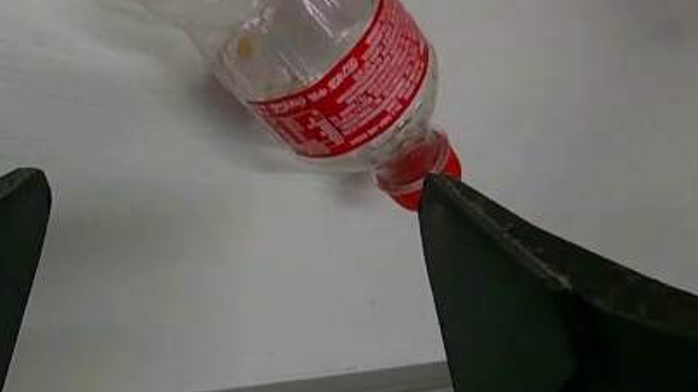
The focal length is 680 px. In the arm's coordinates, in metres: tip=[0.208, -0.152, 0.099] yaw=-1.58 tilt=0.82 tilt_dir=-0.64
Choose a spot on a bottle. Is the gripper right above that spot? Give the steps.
Bottle: at (293, 35)
Spot straight below the gripper: (98, 105)
Offset right in the picture ~ 0.040 m
Offset up in the picture ~ 0.025 m
Picture right, in the arm's axes = (cos(yaw), sin(yaw)) = (cos(-1.58), sin(-1.58)) = (-0.009, -1.000)
Picture up, in the arm's axes = (-sin(yaw), cos(yaw)) = (1.000, -0.009)
Move = offset right * picture right + offset up * picture up = 0.040 * (-0.009, -1.000) + 0.025 * (1.000, -0.009) = (0.025, -0.040) m
Target = tip + move = (0.208, -0.152) + (0.025, -0.040) = (0.233, -0.192) m
Distance to move = sqrt(0.025**2 + (-0.040)**2) = 0.047 m
Lined up (within 0.02 m)? 0.047 >= 0.02, so no
